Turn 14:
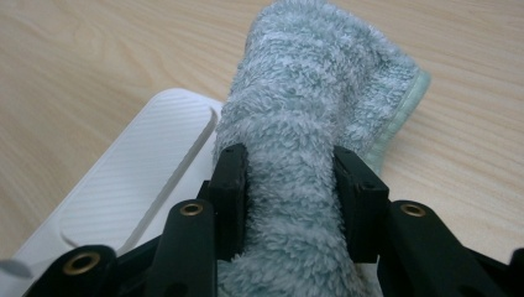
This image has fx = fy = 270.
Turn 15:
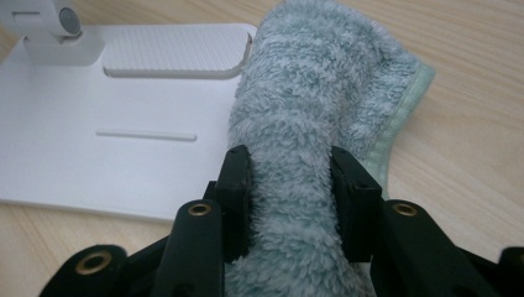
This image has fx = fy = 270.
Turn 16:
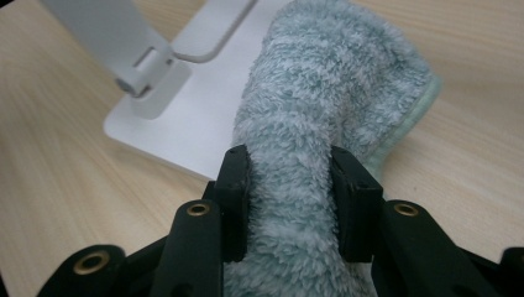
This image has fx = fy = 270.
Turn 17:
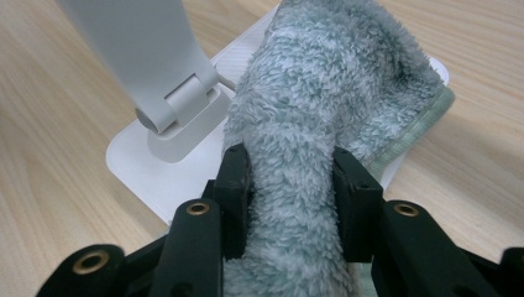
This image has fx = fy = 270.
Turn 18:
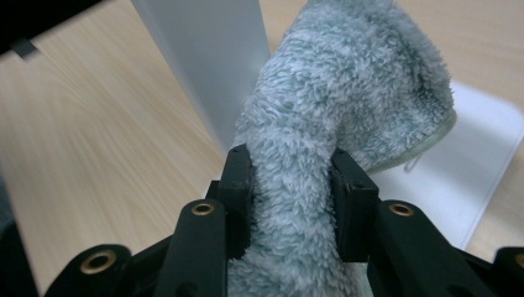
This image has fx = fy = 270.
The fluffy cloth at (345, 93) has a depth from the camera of 0.092 m.
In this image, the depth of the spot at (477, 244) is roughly 0.135 m.
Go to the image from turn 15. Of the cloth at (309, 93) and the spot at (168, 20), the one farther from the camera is the spot at (168, 20).
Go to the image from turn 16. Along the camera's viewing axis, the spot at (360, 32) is 0.099 m out.
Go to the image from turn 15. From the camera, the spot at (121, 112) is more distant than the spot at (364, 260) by 0.092 m.
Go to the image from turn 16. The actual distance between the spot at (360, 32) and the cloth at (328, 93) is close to 0.030 m.
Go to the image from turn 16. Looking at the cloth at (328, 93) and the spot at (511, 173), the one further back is the spot at (511, 173).
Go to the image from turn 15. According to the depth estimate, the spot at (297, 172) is 0.074 m from the camera.
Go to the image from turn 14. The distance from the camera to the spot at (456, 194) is 0.130 m.
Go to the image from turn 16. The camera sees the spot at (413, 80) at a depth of 0.105 m.
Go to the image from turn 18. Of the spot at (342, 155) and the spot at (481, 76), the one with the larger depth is the spot at (481, 76).
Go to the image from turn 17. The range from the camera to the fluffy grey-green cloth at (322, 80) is 0.094 m.
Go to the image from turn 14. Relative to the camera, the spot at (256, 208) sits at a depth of 0.074 m.
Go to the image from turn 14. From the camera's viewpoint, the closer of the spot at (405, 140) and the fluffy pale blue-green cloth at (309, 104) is the fluffy pale blue-green cloth at (309, 104).
